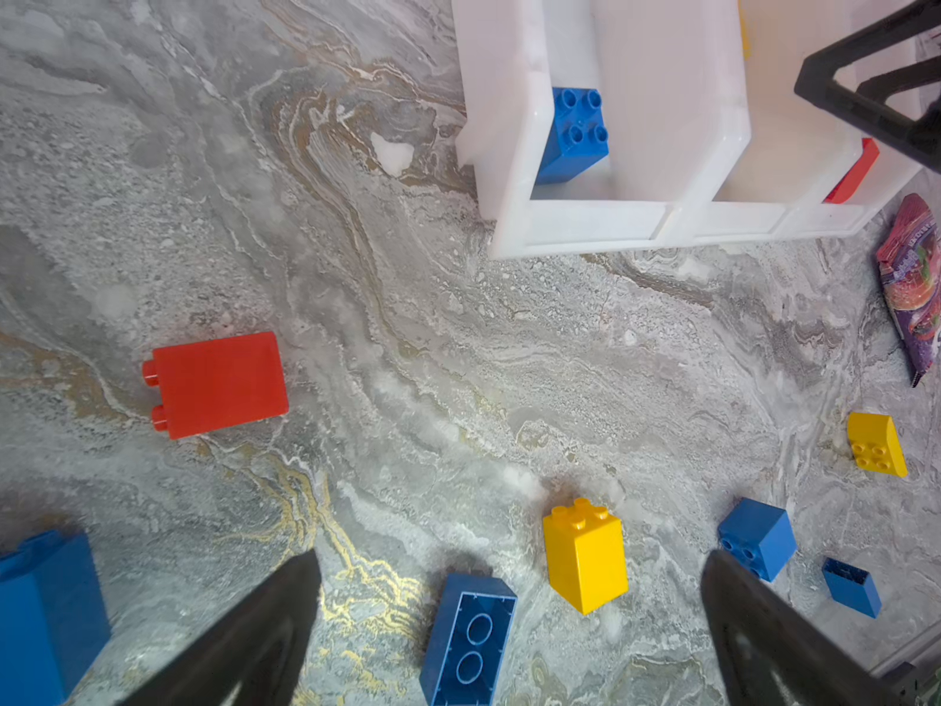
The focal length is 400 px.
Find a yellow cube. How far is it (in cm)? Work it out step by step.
Pixel: (583, 533)
Endpoints: (547, 560), (624, 551)
Size in the image = √((624 − 547)² + (560 − 551)²) = 78 px
Real size ≈ 4.3 cm
Distance from the camera = focal length × real size / size in the image = 400 × 4.3 / 78 = 22.1 cm
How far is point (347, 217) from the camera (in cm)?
18.8
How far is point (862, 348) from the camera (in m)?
0.420
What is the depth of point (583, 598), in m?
0.206
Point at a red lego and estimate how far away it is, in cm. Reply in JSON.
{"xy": [222, 386], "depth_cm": 15.1}
